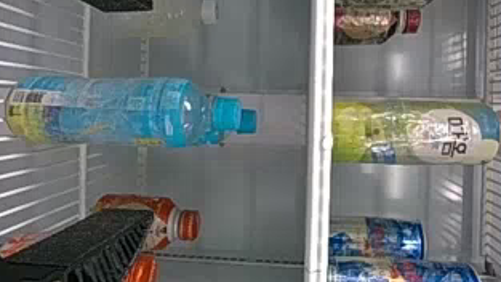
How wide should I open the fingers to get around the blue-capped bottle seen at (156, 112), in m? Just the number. 0.058
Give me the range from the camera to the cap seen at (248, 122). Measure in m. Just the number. 0.429
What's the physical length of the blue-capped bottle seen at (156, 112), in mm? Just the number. 207
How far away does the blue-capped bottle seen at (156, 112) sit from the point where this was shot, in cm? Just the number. 29.6
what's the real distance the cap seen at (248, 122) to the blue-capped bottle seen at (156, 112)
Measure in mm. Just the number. 150
